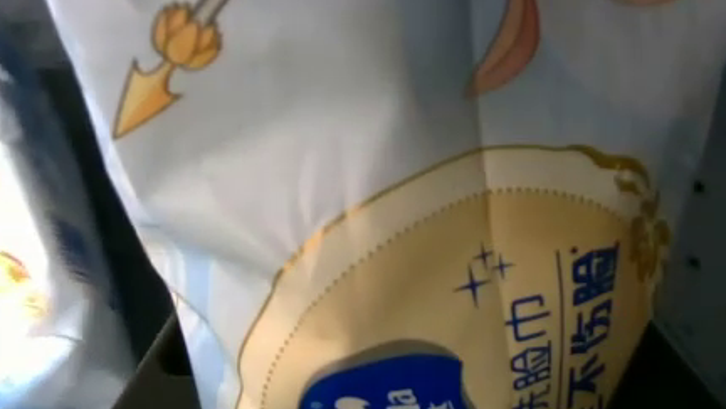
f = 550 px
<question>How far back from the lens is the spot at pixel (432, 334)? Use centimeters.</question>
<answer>6.2 cm</answer>
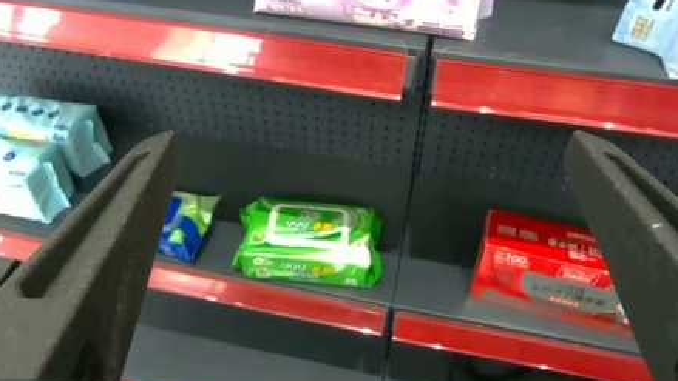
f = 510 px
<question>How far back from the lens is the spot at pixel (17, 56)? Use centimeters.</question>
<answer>81.7 cm</answer>
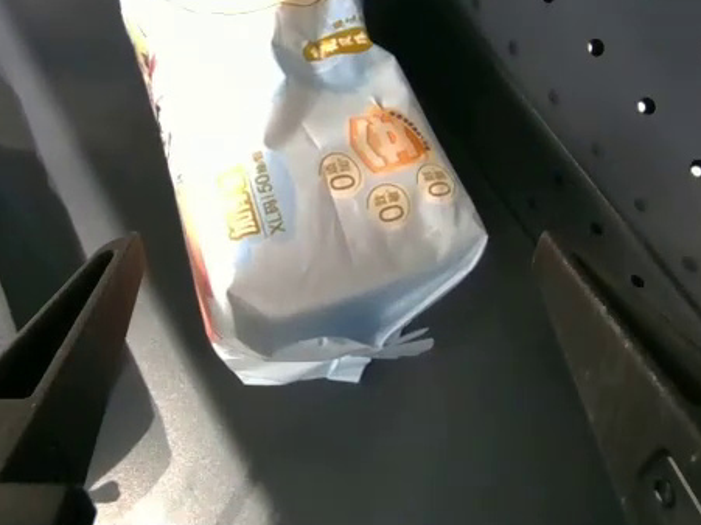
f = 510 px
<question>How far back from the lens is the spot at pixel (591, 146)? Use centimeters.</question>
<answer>19.3 cm</answer>
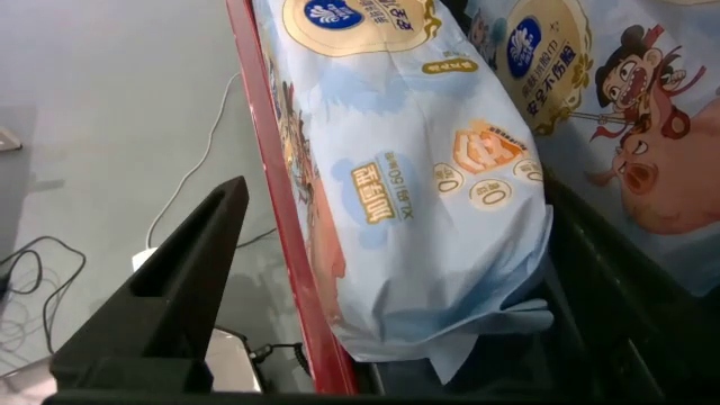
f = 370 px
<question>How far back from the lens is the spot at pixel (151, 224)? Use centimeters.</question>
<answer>117.9 cm</answer>
